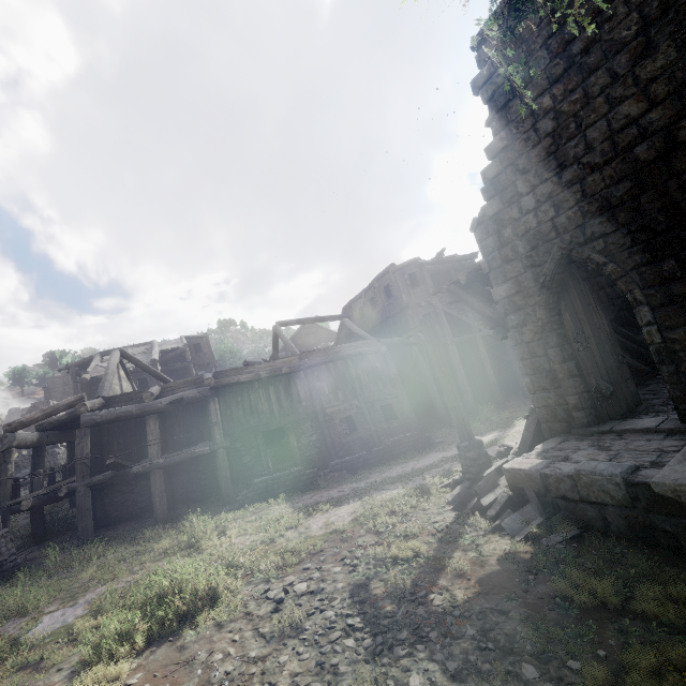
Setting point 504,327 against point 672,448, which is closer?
point 672,448

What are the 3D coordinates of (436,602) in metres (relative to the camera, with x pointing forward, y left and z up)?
(4.82, -1.32, -3.66)

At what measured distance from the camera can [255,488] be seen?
12.5m

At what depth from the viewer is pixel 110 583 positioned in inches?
301

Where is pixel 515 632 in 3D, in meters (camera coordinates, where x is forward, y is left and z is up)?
(4.06, -2.04, -3.43)

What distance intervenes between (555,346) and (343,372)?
11728 mm

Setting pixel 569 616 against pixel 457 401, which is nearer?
pixel 569 616

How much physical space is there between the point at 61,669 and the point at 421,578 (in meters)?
5.59

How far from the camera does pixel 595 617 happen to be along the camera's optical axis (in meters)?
4.03

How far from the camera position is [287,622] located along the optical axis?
16.8 feet

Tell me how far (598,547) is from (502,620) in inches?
87.6

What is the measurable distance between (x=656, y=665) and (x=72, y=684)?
662 centimetres

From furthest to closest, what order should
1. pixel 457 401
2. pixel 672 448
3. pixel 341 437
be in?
pixel 341 437, pixel 457 401, pixel 672 448

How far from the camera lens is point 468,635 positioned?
163 inches

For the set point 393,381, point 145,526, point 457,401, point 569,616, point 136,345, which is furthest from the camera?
point 136,345

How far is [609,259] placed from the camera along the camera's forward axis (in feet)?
22.5

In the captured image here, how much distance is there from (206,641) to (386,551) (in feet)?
10.8

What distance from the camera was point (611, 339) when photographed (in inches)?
332

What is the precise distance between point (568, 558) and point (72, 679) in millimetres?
7325

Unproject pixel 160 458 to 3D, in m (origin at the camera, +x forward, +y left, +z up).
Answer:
(13.01, 6.93, -4.37)

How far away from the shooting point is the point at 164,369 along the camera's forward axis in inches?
1193

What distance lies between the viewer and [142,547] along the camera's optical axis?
9500 mm

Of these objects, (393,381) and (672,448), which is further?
(393,381)
